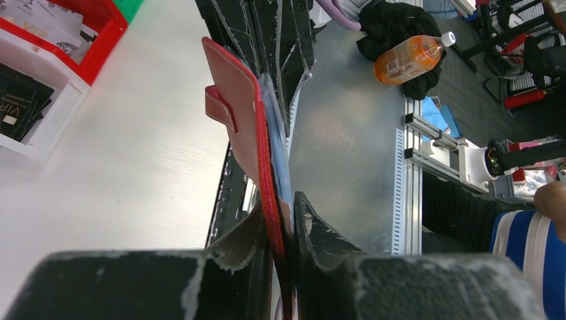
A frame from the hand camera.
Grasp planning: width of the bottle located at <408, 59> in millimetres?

Roughly 100 millimeters

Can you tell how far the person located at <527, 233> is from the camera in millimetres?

Roughly 852 millimeters

